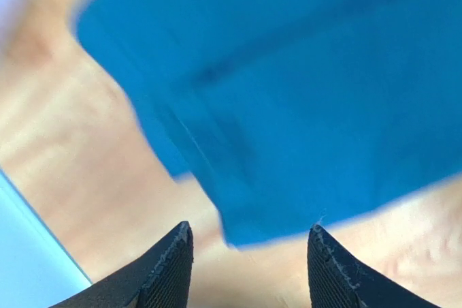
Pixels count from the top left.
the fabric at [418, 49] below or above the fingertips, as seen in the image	above
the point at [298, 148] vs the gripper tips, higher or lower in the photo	higher
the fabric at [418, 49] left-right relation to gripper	right
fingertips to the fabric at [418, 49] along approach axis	11.4cm
